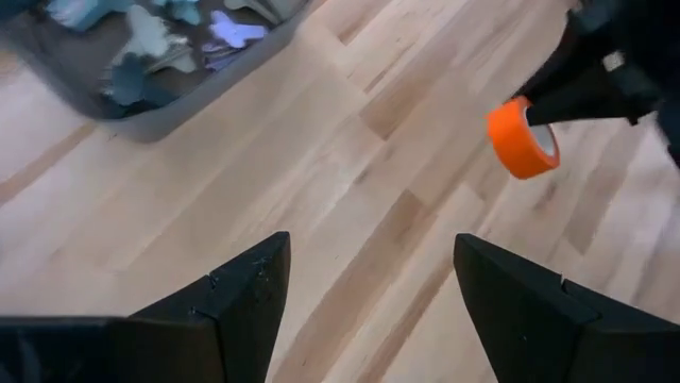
1. What's the approach distance from the fingertips to the orange tape roll? Measure in cm.
14.4
2. how far sideways is the orange tape roll from the tool tip
Measure in cm. Positive means right.
11.9
3. Vertically, in the gripper's view, how far is the orange tape roll from the jaws' center line? Measure in cm. Use signs: + is up.
0.6
